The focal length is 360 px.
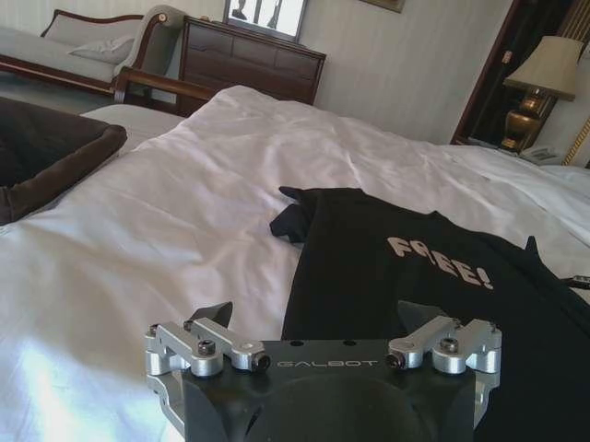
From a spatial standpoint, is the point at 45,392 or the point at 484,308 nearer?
the point at 45,392

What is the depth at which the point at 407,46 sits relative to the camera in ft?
10.920

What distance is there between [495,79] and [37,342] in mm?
3981

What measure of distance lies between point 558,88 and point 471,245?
219.4 cm

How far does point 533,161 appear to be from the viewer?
2153mm

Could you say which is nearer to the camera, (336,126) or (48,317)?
(48,317)

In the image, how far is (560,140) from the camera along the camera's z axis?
7.736 feet

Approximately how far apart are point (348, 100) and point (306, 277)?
3400 millimetres

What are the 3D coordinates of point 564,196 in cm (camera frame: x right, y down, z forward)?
(78.3, -8.5, 105.4)

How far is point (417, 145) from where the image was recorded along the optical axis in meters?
1.609

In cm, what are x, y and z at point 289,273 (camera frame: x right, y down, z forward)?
(-0.8, 5.7, 43.3)

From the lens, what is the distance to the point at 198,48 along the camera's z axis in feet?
9.361

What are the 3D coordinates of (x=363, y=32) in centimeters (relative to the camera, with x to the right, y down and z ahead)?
(60.7, -174.2, 326.4)

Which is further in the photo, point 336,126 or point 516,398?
point 336,126

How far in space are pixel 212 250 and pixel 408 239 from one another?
0.998 ft

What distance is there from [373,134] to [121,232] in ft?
4.202

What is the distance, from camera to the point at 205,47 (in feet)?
9.360

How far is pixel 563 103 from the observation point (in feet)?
7.855

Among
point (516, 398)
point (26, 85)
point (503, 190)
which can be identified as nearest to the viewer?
point (516, 398)

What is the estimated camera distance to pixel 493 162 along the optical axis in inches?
55.33

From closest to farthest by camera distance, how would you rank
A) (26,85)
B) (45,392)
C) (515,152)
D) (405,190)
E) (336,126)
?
(45,392) → (405,190) → (336,126) → (515,152) → (26,85)

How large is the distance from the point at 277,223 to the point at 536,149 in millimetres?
2333

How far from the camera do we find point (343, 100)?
3514mm
